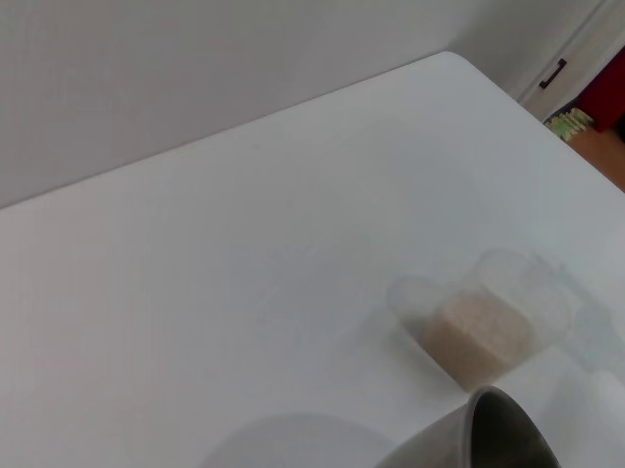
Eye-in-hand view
A straight line from the surface at [62, 339] to the rice @ [481, 330] would be 255 mm long.
The rice @ [481, 330] lies at roughly 430 mm from the camera.
The surface at [551, 279] and the surface at [459, 3] sit about 297 mm from each other.
The surface at [73, 43] appears at a camera distance of 330 mm.
Between the surface at [551, 279] and the surface at [232, 247], the one that comes first in depth is the surface at [232, 247].
The surface at [459, 3] is at a depth of 664 mm.
